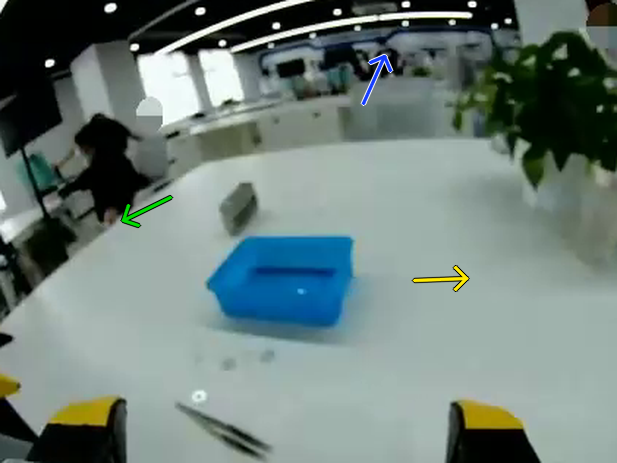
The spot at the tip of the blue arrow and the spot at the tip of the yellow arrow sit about 522 cm from each other.
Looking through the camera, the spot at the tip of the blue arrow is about 450 cm away.
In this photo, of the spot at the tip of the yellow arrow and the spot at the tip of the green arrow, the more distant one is the spot at the tip of the green arrow.
